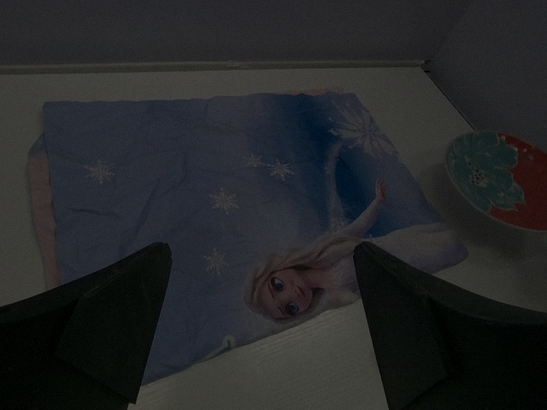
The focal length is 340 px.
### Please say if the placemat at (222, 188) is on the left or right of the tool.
left

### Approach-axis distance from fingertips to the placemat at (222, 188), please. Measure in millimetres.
~243 millimetres

